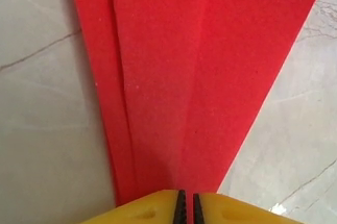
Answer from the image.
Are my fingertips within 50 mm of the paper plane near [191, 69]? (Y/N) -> Y
